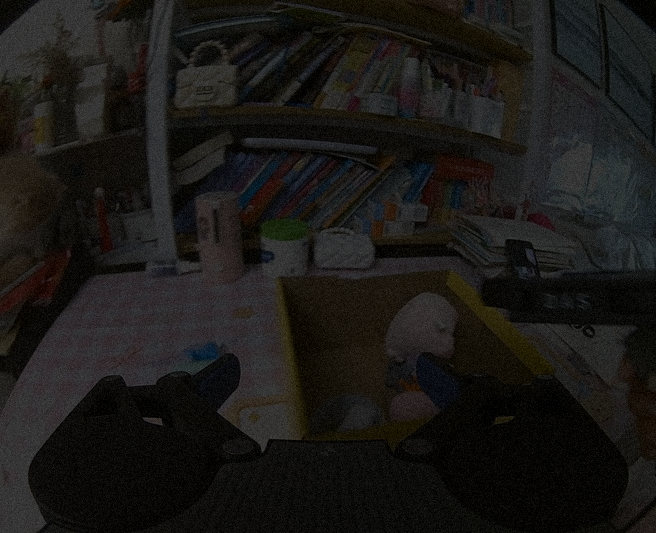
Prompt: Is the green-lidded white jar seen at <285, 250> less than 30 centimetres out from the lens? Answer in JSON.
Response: {"estimate": false}

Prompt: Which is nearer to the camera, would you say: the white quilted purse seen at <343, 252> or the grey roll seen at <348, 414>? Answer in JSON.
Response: {"estimate": "grey roll"}

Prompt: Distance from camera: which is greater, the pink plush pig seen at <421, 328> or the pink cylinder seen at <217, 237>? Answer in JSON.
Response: {"estimate": "pink cylinder"}

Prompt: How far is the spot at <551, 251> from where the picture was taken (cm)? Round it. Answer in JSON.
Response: {"estimate_cm": 59}

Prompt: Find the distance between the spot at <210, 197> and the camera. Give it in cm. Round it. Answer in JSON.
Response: {"estimate_cm": 52}

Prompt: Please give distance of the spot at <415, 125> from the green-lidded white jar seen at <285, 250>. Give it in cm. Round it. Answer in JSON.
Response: {"estimate_cm": 41}

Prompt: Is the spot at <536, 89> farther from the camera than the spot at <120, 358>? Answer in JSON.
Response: {"estimate": true}

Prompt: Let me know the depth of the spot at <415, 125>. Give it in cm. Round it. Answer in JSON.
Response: {"estimate_cm": 62}

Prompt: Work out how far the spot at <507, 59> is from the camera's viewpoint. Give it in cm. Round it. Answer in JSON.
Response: {"estimate_cm": 62}

